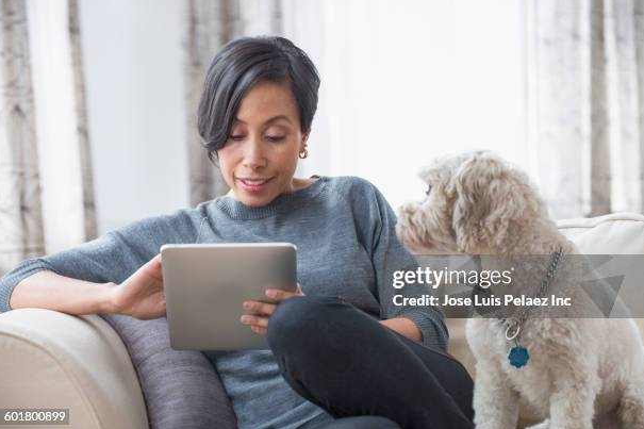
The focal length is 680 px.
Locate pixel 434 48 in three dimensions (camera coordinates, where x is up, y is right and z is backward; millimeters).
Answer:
(703, 478, -2894)

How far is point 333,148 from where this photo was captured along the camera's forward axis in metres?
2.87

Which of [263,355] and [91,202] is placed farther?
[91,202]

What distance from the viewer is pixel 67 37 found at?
2559 mm

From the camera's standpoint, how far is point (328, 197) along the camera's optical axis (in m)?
1.39

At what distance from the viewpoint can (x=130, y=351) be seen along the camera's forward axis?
1.36m

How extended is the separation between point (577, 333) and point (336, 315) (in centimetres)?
40

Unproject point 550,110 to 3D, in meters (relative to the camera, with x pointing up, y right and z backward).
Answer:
(0.44, 0.97, -2.89)

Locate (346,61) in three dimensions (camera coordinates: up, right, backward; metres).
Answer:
(0.64, 0.10, -2.86)

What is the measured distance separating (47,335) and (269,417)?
1.31ft

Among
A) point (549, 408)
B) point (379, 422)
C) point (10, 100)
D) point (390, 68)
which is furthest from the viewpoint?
point (390, 68)

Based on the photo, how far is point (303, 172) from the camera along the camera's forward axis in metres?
2.85

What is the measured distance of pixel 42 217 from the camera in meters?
2.51

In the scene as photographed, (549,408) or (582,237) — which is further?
(582,237)

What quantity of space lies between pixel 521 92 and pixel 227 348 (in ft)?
7.09

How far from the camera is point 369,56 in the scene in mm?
2875

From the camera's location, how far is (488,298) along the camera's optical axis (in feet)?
3.73

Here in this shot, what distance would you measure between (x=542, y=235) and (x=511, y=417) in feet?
1.11

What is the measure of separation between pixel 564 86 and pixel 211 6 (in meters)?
1.50

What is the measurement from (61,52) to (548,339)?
85.8 inches

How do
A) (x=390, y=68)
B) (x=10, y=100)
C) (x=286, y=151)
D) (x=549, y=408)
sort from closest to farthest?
(x=549, y=408)
(x=286, y=151)
(x=10, y=100)
(x=390, y=68)

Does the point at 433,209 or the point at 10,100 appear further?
the point at 10,100

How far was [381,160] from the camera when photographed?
2.89m
